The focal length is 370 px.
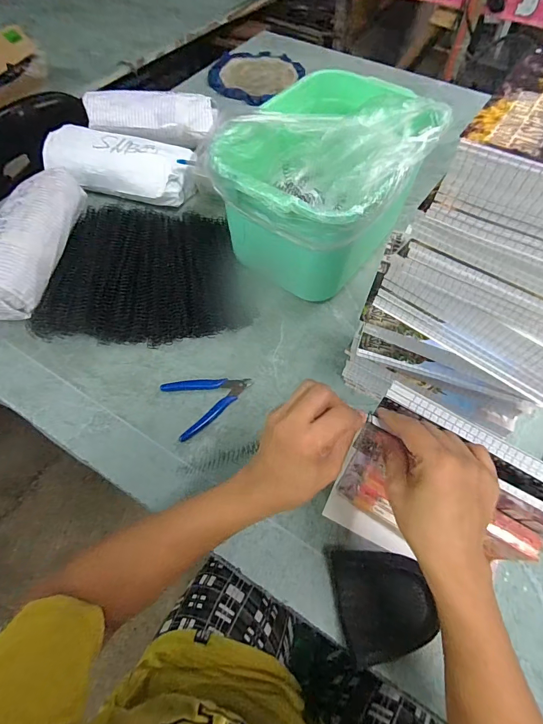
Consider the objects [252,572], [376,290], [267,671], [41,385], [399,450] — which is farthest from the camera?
[41,385]

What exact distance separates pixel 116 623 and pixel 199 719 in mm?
102

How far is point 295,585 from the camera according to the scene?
1.371 ft

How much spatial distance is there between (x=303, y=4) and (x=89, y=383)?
8.760ft

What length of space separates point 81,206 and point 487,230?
0.642 metres

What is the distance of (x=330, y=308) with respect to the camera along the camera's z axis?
0.610 meters

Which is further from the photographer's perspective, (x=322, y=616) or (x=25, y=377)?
(x=25, y=377)

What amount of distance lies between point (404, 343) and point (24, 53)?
152.8 cm

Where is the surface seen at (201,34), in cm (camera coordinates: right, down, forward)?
(-31.0, -145.0, 164.9)

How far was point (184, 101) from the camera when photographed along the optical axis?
2.581 ft

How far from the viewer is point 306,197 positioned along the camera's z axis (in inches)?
25.56

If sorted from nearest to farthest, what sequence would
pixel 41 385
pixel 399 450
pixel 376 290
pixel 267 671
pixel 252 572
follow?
pixel 399 450 → pixel 376 290 → pixel 252 572 → pixel 267 671 → pixel 41 385

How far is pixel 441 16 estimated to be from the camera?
1672 mm

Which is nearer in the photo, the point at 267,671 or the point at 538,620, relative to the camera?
the point at 538,620

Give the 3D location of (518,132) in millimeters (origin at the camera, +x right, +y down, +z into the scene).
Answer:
(158, -147, 238)

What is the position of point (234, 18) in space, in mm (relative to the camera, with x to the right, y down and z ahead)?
(-172, -1587, 1721)

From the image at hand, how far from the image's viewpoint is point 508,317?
0.306m

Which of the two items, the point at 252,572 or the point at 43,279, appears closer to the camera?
the point at 252,572

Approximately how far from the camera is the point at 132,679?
0.475 m

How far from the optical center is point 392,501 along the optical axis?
0.922ft

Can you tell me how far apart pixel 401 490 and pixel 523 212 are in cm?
20.8

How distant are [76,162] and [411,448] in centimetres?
79.5

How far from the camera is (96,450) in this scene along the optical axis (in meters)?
0.491
